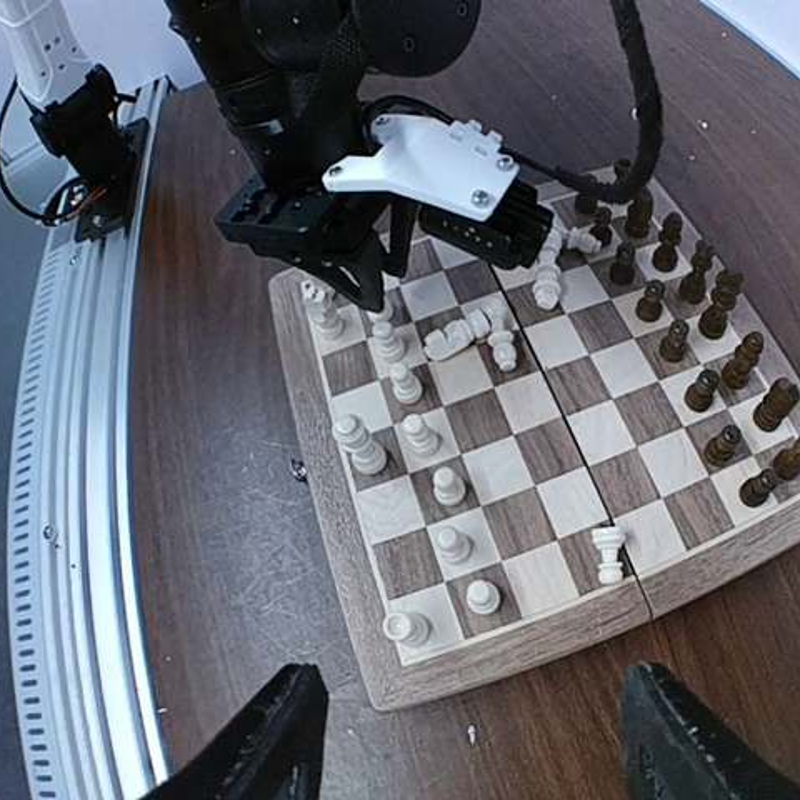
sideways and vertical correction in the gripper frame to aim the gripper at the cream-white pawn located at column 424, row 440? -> left 0.9 in, then down 2.0 in
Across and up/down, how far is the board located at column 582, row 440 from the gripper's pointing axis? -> right 2.4 in, then down 2.1 in
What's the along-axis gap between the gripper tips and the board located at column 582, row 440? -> approximately 7.8 in
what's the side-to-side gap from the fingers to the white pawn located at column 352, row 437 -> left 2.4 in
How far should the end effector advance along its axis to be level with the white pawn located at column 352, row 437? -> approximately 8.0 in
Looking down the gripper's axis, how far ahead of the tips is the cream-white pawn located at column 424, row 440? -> approximately 7.7 in
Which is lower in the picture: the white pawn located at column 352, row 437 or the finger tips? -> the finger tips
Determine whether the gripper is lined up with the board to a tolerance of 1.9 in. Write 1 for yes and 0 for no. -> 0
